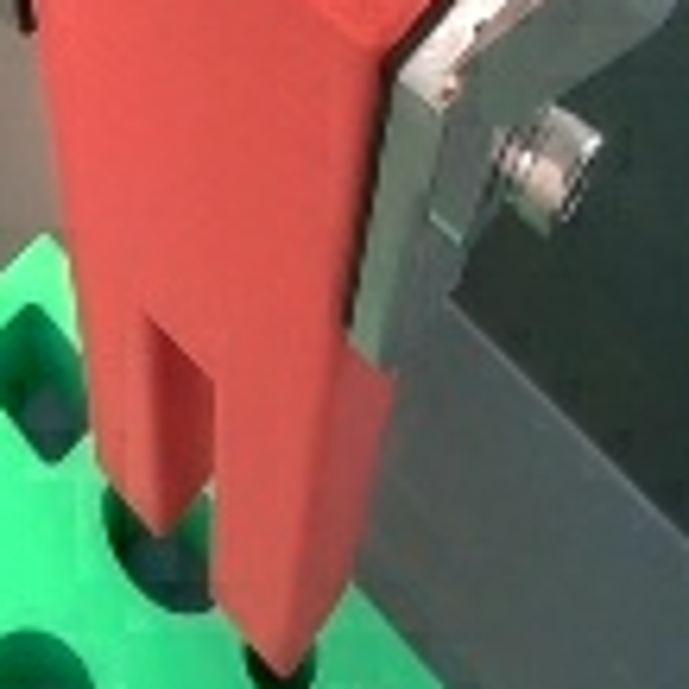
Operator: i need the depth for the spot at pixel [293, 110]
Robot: Depth: 11.8 centimetres.
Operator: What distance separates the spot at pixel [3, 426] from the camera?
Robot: Roughly 36.9 centimetres.
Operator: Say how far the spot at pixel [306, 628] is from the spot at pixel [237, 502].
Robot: Just about 4.1 centimetres.
